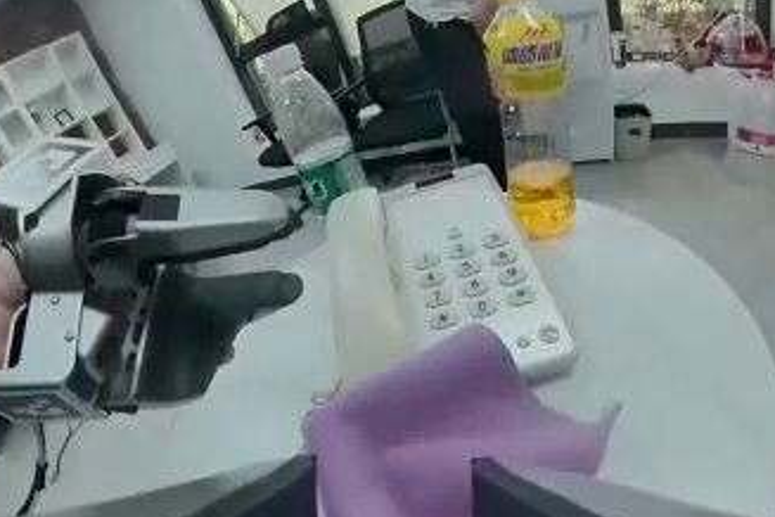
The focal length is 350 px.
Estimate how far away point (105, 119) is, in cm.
241.1
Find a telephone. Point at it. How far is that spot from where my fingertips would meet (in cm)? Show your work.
Where the fingertips would meet: at (368, 453), depth ~ 10.7 cm
Telephone: at (425, 259), depth ~ 28.6 cm
Ahead = object depth - fingertip depth = 28.6 - 10.7 = 17.9 cm
Right of the fingertips ~ 3.6 cm
Down from the fingertips ~ -7.4 cm
Straight-line distance = sqrt(ahead**2 + right**2 + down**2) = sqrt(17.9**2 + 3.6**2 + (-7.4)**2) = 19.7 cm
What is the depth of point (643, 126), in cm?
144.5
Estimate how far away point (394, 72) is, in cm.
173.7
